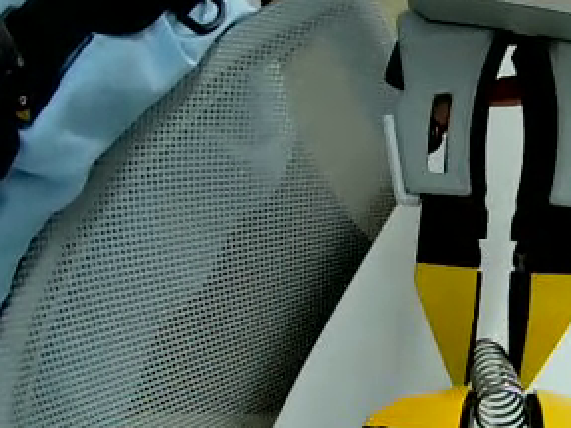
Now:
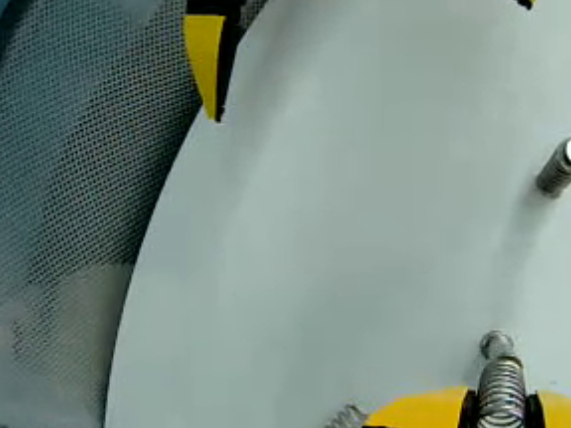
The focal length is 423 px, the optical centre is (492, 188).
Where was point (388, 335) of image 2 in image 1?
out of view
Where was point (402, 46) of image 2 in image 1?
hidden
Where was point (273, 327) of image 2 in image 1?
out of view
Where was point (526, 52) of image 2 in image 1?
out of view
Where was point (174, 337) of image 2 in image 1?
out of view
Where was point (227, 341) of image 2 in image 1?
out of view
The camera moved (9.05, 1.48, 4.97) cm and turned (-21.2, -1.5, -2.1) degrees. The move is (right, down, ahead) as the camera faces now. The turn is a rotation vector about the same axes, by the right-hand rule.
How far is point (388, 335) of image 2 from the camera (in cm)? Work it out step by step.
Same point in image 1: out of view, so can't triangulate
Depth by eye ≈ 20.8 cm
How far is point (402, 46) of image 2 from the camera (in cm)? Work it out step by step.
Same point in image 1: hidden, so can't triangulate
Depth by eye ≈ 24.5 cm
